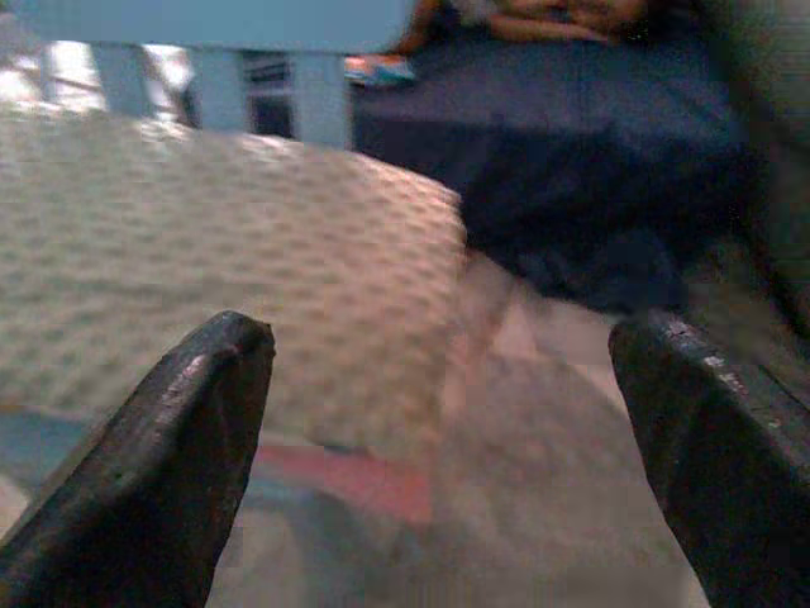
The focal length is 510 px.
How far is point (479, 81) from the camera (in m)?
0.832
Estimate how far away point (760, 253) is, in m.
0.843
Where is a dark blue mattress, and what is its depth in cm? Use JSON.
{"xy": [598, 161], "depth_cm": 77.7}
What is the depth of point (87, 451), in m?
0.061
